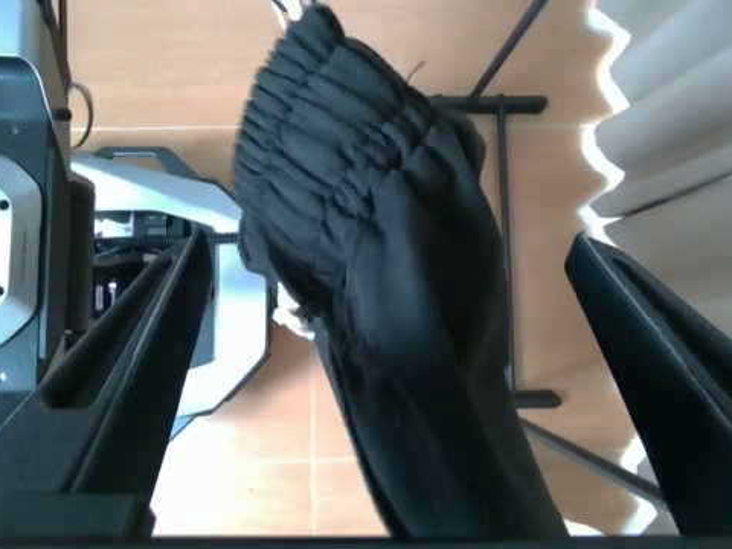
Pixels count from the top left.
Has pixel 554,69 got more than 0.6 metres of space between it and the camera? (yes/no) Yes
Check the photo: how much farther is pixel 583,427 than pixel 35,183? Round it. Roughly 0.9 metres
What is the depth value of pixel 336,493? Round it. Roughly 1.2 metres
